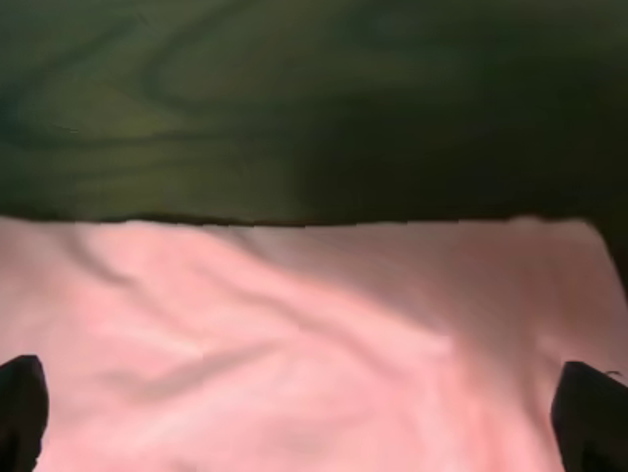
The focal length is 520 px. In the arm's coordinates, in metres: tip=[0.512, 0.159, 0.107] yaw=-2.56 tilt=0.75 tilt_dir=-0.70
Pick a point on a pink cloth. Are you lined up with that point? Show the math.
Pink cloth: at (296, 365)
Going straight down, the gripper lands at: (374, 383)
Gap right in the picture ≈ -0.031 m
Gap up in the picture ≈ 0.006 m
Picture right, in the arm's axes = (cos(yaw), sin(yaw)) = (cos(-2.56), sin(-2.56)) = (-0.836, -0.549)
Picture up, in the arm's axes = (-sin(yaw), cos(yaw)) = (0.549, -0.836)
Move = gap right × picture right + gap up × picture up = -0.031 × (-0.836, -0.549) + 0.006 × (0.549, -0.836) = (0.029, 0.012) m
New position = tip + move = (0.512, 0.159) + (0.029, 0.012) = (0.541, 0.171) m
Length of the move = √(0.029² + 0.012²) = 0.031 m
Lined up (within 0.02 m)? 0.031 ≥ 0.02, so no
